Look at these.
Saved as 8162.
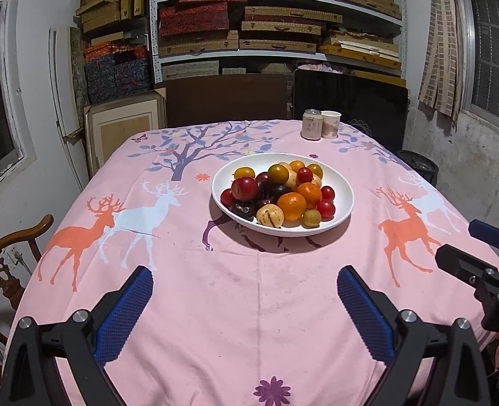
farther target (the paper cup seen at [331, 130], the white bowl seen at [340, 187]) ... The paper cup.
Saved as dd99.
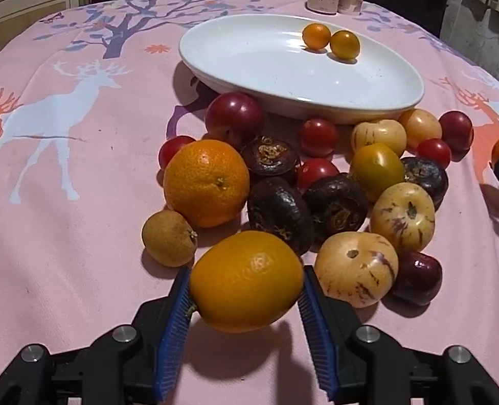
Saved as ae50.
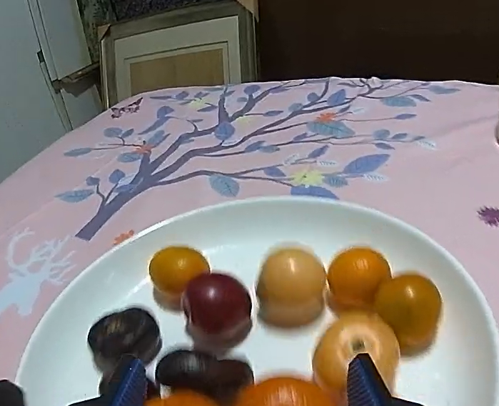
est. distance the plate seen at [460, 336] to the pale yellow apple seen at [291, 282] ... 9 cm.
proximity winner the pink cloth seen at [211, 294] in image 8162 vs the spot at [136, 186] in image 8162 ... The pink cloth seen at [211, 294] in image 8162.
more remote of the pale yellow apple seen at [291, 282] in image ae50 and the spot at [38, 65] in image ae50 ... The spot at [38, 65] in image ae50.
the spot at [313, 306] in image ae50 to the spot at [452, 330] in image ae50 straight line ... 8 cm.
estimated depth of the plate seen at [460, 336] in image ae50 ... 20 cm.
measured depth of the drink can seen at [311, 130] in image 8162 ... 67 cm.
